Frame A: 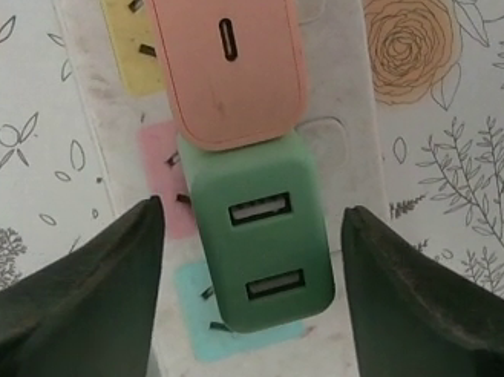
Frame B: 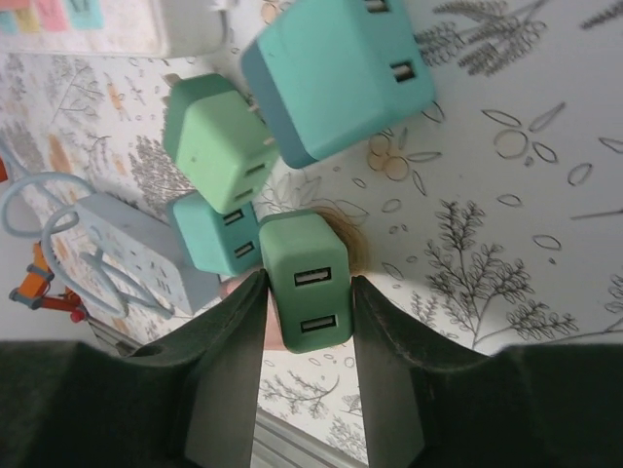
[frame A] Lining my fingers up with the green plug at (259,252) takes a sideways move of 0.002 m to the right.
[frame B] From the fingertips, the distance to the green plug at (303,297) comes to 0.014 m.
